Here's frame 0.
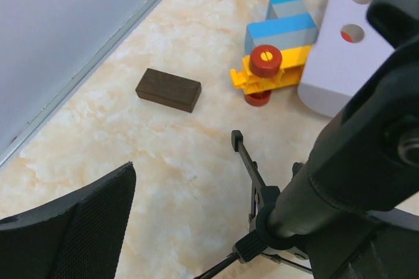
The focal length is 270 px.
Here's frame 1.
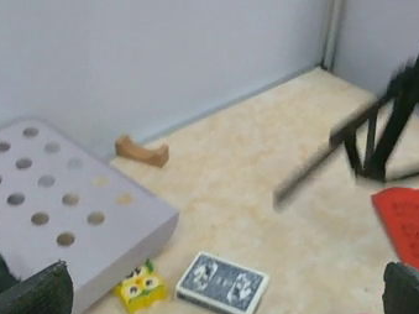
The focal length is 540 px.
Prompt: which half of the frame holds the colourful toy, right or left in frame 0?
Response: Right

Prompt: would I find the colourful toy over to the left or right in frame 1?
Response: Left

